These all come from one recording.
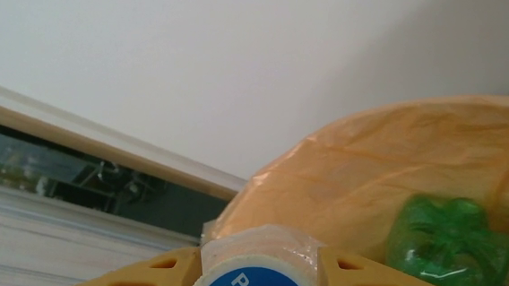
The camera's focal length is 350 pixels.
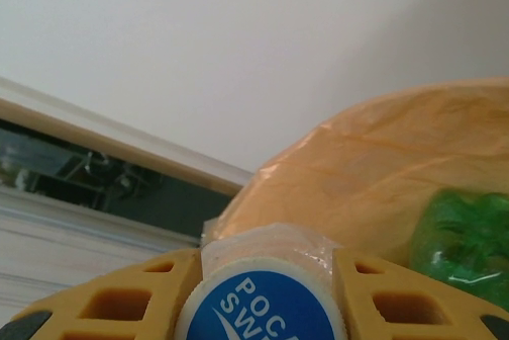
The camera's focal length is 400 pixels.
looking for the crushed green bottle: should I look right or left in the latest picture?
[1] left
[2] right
2
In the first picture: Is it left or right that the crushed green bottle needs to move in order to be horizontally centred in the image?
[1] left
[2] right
1
